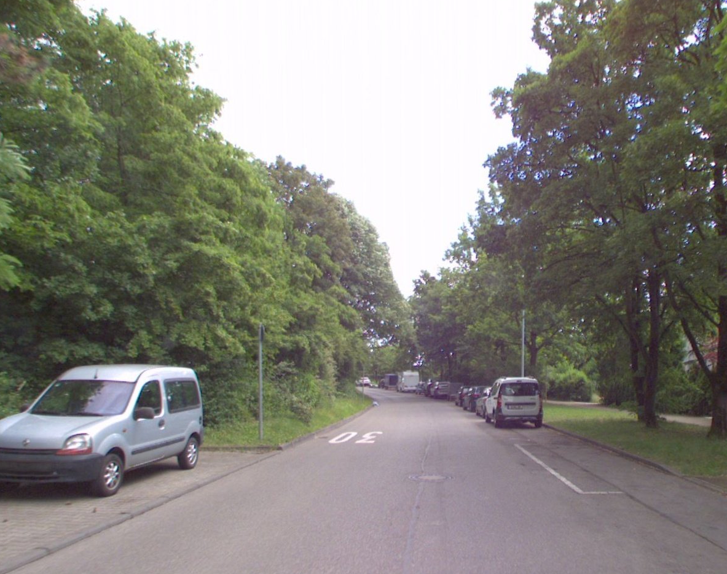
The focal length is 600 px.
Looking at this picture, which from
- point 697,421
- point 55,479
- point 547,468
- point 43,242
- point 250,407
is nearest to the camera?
point 55,479

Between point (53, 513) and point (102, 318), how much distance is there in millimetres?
7239

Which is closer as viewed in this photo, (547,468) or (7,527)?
(7,527)

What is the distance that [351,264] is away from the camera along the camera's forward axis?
48881mm

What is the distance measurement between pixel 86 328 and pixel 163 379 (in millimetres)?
6280

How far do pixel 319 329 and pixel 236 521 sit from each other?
1670cm

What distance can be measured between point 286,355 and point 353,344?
692 inches

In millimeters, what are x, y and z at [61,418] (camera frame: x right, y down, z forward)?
(-4049, 1811, 8432)

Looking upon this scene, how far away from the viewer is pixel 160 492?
8.40 meters

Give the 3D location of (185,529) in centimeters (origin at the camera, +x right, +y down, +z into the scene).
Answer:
(-188, 257, 631)

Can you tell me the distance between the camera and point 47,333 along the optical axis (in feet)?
47.2

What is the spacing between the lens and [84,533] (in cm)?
614

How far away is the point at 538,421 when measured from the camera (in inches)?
799

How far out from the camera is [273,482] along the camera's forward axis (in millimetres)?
9377

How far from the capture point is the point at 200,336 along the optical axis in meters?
15.2

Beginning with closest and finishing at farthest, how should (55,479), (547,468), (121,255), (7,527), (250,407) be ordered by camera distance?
(7,527)
(55,479)
(547,468)
(121,255)
(250,407)

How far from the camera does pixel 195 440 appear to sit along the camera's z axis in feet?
35.7

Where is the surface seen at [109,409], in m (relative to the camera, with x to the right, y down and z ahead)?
(-4.04, 2.01, 9.97)

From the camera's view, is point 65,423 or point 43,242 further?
point 43,242

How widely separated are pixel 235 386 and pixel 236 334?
1790mm

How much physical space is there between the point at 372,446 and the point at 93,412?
22.7 ft

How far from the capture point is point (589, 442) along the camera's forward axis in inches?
565

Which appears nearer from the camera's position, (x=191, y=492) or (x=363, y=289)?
(x=191, y=492)
